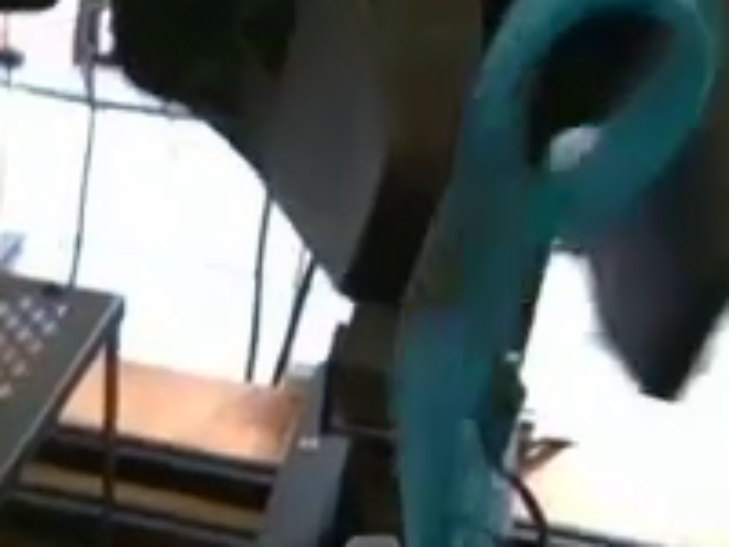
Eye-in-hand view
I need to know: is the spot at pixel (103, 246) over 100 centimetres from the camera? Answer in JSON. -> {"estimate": true}
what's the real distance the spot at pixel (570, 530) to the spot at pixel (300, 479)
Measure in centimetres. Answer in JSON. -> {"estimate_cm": 15.1}
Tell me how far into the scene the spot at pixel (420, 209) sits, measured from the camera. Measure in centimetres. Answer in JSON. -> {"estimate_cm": 7.6}
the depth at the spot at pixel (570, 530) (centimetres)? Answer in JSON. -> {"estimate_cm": 63.3}
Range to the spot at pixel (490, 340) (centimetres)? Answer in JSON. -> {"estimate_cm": 8.1}
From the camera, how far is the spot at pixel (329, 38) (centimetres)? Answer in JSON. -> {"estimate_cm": 9.2}
